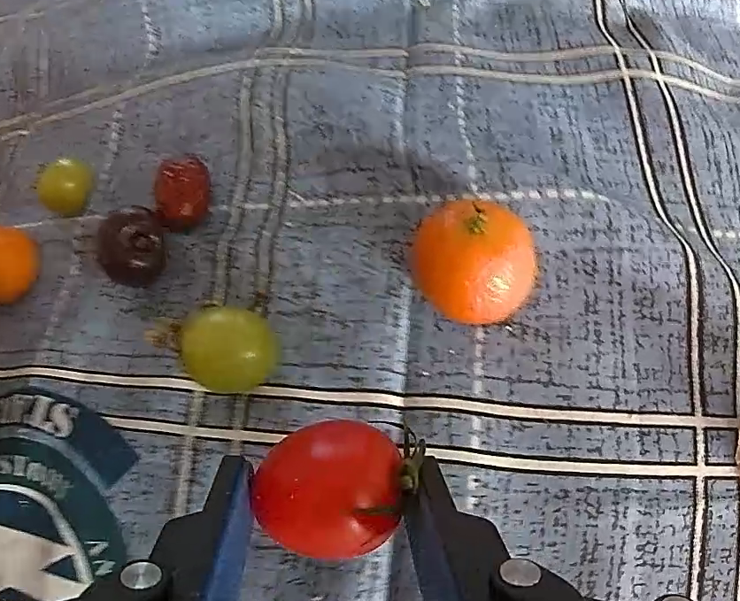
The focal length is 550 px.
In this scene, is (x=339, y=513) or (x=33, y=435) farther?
(x=33, y=435)

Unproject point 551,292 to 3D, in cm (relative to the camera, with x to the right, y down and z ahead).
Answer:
(5.6, -0.3, 16.2)

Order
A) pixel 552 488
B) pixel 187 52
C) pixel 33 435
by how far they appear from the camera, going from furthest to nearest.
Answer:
pixel 187 52
pixel 33 435
pixel 552 488

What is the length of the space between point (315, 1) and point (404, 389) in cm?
19.4

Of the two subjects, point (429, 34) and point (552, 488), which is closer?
point (552, 488)

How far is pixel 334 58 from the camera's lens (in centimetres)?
21.7

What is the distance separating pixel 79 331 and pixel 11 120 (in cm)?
16.8

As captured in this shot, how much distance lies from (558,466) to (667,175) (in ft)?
0.372

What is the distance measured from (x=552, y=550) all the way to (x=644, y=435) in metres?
0.042

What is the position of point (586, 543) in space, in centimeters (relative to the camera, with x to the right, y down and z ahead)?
(6.0, 6.4, 12.9)

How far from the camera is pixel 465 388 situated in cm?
15.3

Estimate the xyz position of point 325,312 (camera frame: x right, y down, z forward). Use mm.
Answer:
(-14, 4, 170)

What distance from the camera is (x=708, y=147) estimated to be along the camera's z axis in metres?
0.175

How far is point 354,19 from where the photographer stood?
234mm

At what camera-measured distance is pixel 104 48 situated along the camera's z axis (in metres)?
0.250

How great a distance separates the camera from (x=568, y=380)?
15.0 cm

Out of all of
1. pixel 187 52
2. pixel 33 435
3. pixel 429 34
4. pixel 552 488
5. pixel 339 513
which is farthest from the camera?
pixel 187 52

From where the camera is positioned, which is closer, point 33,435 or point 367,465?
point 367,465

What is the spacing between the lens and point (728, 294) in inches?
5.77

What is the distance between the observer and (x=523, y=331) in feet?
0.519

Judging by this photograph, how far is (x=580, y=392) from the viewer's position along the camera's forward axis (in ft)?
0.485

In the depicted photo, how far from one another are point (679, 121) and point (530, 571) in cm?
18.2

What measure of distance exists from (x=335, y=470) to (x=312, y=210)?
0.347 feet
